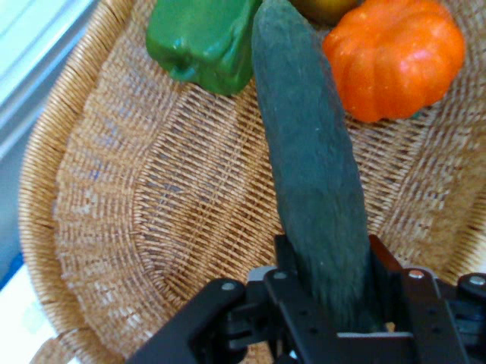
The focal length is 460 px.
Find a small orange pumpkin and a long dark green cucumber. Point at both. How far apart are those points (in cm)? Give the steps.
Small orange pumpkin: pixel (396, 57), depth ≈ 26.3 cm
Long dark green cucumber: pixel (315, 174), depth ≈ 16.2 cm
Offset across the image ≈ 9.2 cm
Depth offset = 26.3 − 16.2 = 10.1 cm
Total distance = √(offset across the image² + depth offset²) = √(9.2² + 10.1²) = 13.7 cm
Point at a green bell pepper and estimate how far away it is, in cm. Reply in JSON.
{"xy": [200, 37], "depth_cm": 29.4}
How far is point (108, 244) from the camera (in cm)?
32.5
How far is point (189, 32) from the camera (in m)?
0.296
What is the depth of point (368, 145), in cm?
32.4
